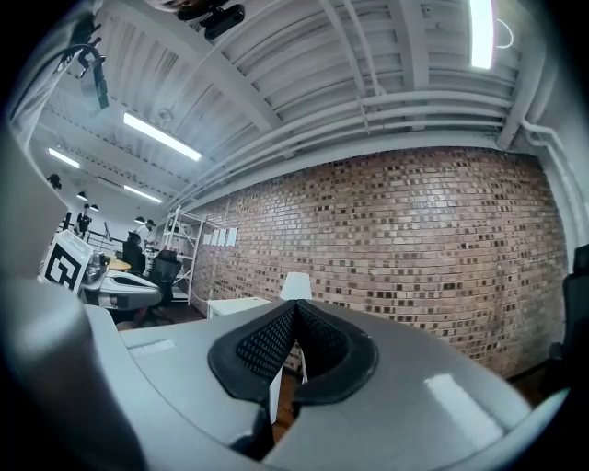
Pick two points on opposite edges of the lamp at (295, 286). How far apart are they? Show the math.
True size ≈ 17.8 cm
Edge pixels: (282, 286), (310, 286)
Apparent size = 310 - 282 = 28 px
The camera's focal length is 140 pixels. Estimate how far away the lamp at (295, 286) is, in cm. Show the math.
Depth = focal length * true size / apparent size = 140 * 17.8 / 28 = 89.0 cm
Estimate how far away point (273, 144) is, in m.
1.549
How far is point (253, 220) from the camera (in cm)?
190.3
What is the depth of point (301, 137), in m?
1.381
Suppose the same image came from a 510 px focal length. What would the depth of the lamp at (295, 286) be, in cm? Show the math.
Depth = focal length * true size / apparent size = 510 * 17.8 / 28 = 324.2 cm
